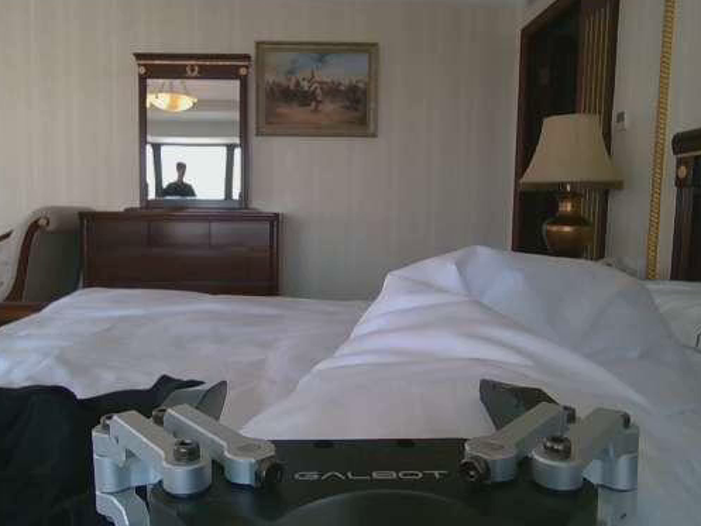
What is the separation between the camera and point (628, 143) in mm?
2420

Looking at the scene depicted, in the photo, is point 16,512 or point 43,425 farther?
point 43,425

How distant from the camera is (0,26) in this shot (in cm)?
338.4

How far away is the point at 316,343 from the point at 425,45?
303.8 centimetres

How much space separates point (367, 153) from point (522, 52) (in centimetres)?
116.4

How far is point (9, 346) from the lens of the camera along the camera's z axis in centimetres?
105.3

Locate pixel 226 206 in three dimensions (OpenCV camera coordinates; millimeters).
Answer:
(-807, -366, 3573)

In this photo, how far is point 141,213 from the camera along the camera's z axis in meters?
3.102

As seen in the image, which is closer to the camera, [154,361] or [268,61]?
[154,361]

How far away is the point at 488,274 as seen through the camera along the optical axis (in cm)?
55.5

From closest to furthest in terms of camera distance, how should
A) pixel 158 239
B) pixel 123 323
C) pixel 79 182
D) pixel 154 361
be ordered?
1. pixel 154 361
2. pixel 123 323
3. pixel 158 239
4. pixel 79 182

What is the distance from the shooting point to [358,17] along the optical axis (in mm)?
3559

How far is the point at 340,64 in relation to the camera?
356.9 centimetres

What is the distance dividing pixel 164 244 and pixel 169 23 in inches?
57.80

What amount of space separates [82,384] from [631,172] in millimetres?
2302

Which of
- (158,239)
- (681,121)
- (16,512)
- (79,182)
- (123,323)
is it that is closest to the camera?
(16,512)

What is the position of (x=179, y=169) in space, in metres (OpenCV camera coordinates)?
(-1.099, -0.599, 3.523)

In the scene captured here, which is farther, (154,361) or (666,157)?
(666,157)

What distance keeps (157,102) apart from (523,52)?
2343mm

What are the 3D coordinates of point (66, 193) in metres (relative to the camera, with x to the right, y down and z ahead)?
(-1.845, -0.450, 3.514)

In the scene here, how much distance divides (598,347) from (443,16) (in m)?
3.471

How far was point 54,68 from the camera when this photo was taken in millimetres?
3435

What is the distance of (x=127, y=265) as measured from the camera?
3114 mm
